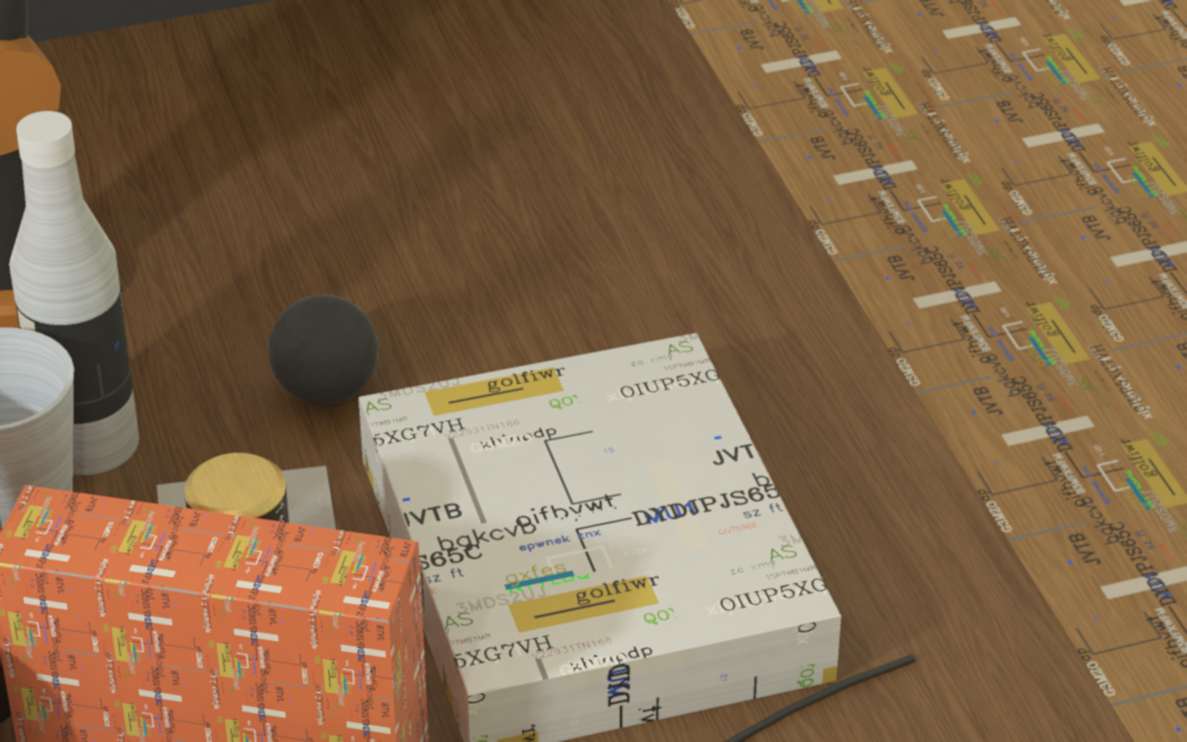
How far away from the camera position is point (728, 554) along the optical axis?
1663 mm

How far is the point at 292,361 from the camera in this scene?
1797 mm

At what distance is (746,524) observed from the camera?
168.1cm

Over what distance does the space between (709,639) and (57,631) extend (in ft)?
1.128

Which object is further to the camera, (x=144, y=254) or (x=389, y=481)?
(x=144, y=254)

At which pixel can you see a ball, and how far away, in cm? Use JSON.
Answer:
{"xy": [323, 350], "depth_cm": 179.2}

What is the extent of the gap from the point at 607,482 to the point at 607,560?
6.4 cm

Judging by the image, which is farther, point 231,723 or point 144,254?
point 144,254

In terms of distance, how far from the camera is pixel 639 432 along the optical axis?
1.740 meters

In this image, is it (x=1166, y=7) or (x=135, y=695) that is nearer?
(x=135, y=695)

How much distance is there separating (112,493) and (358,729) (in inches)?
12.25

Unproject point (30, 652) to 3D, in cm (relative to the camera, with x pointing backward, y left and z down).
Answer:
(-154.9, 28.9, 14.4)

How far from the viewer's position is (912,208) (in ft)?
11.188

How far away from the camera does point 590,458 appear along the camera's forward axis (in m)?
1.723

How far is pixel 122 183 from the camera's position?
2.010 metres

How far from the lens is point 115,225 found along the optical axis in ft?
6.477

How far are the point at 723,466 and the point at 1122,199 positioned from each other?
1801 mm

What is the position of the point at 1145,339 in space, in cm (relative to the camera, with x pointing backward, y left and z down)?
(-323.2, -59.1, -3.3)
